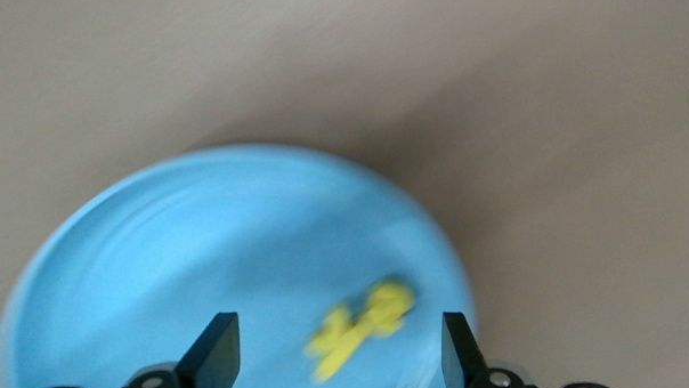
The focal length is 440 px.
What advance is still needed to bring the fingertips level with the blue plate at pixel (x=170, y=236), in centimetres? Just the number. 3.2
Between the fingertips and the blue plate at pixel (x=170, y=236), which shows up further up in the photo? The blue plate at pixel (x=170, y=236)
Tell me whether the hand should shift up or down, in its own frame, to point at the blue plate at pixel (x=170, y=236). up
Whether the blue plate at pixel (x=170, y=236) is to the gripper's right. No
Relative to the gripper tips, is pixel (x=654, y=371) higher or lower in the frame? Lower
